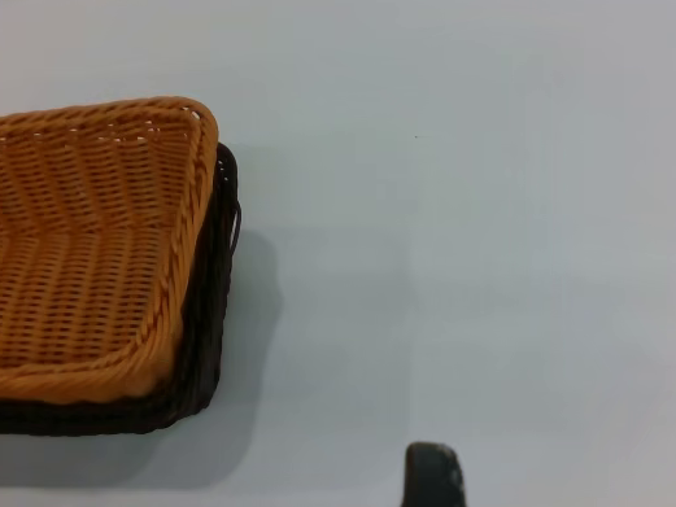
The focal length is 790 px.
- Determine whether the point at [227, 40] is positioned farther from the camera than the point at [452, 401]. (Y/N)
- Y.
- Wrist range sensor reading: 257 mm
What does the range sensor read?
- The wrist range sensor reads 257 mm.
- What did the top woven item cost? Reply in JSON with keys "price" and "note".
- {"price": null, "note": "can't tell from the photo"}
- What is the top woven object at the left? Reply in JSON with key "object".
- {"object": "basket"}
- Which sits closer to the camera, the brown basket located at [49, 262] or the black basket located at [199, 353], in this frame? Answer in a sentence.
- The black basket is closest.
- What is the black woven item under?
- The orange-brown basket
